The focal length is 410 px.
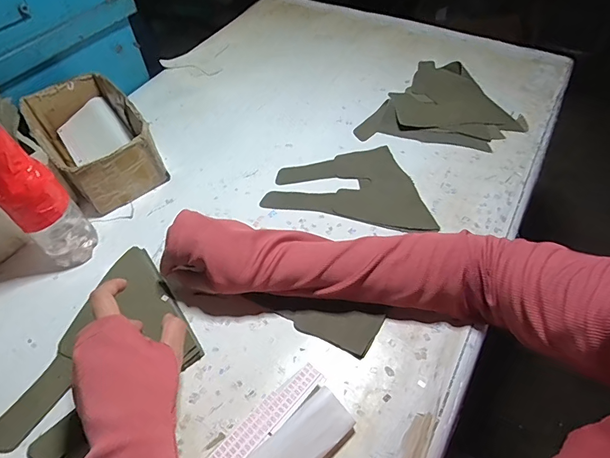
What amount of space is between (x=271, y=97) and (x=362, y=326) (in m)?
0.399

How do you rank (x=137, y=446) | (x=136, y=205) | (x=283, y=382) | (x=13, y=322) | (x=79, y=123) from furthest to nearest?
(x=79, y=123), (x=136, y=205), (x=13, y=322), (x=283, y=382), (x=137, y=446)

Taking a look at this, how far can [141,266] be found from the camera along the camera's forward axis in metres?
0.460

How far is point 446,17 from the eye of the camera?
1.799 meters

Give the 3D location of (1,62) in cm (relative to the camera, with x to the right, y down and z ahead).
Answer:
(-36.8, -20.2, 49.9)

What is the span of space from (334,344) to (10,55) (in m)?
0.519

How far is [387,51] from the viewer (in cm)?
73.3

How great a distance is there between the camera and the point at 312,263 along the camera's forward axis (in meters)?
0.399

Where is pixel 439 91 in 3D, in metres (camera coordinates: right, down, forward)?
(0.204, -0.208, 0.609)

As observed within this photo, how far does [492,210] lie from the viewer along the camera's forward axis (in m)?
0.487

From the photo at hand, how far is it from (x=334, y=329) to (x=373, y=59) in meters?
0.505

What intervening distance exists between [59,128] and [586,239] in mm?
1596

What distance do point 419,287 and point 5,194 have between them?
39.5 cm

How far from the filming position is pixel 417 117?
1.903ft

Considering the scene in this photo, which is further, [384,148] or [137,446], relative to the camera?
[384,148]

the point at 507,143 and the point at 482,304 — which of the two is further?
the point at 507,143

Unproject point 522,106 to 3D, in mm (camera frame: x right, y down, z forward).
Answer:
(327, -185, 604)

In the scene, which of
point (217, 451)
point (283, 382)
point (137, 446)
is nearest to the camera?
point (137, 446)

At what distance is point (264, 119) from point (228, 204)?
0.541 ft

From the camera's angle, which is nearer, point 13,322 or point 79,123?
point 13,322

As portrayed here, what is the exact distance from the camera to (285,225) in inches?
19.67

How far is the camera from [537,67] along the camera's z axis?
0.665m

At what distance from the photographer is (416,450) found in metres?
0.336
